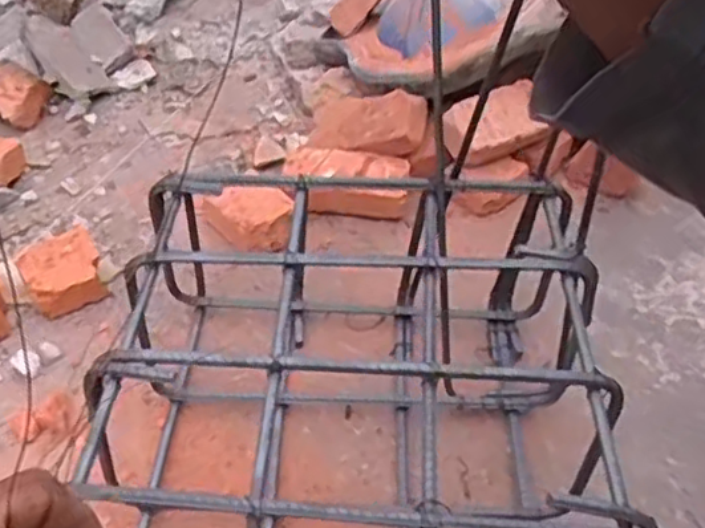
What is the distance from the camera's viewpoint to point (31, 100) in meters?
1.110

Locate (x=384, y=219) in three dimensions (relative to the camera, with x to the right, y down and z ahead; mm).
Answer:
(40, -55, 1022)

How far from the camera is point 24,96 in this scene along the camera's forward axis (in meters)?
1.103

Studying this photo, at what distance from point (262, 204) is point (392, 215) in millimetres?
163

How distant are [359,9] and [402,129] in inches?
9.11

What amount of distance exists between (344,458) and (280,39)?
2.460 feet

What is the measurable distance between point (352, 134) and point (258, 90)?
24.2 cm

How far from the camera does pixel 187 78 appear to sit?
1.222 meters

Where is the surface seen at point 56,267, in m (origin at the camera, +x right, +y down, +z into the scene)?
(-0.325, 0.004, 0.890)

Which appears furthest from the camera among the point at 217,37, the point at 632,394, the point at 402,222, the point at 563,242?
the point at 217,37

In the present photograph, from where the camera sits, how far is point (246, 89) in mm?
1212

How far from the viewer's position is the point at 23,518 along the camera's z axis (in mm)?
271

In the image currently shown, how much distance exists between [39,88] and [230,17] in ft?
1.243

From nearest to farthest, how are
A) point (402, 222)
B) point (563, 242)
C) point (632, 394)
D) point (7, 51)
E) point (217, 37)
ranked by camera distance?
point (563, 242) → point (632, 394) → point (402, 222) → point (7, 51) → point (217, 37)

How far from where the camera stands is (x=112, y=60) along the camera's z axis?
120.8 centimetres

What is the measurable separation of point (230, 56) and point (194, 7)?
18.7 centimetres

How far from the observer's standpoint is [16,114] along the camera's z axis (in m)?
1.106

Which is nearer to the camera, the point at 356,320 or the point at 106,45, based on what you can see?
the point at 356,320

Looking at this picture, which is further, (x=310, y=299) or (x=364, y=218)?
(x=364, y=218)

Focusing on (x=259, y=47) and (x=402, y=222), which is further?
(x=259, y=47)

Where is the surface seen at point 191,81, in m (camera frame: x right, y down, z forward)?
(-0.239, -0.272, 1.214)

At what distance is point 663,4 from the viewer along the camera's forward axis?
190 mm

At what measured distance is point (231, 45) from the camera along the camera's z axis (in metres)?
1.301
